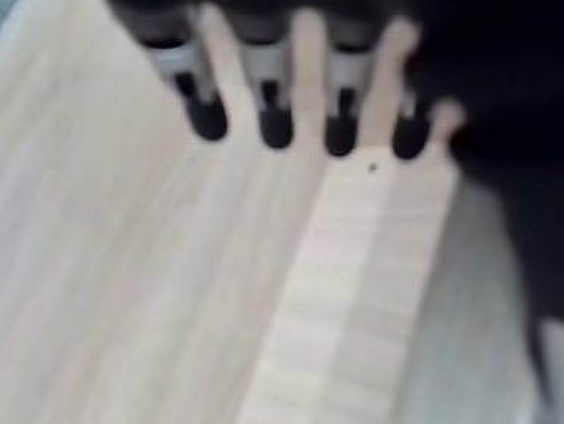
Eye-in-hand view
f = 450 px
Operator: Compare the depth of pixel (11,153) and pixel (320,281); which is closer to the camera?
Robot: That's pixel (11,153).
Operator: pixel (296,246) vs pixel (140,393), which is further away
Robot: The farther one is pixel (296,246).
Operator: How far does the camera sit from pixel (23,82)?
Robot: Pixel (23,82) sits about 37.7 centimeters away.
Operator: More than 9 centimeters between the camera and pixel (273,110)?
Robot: Yep.
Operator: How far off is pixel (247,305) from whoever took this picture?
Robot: I'd estimate 53.8 centimeters.
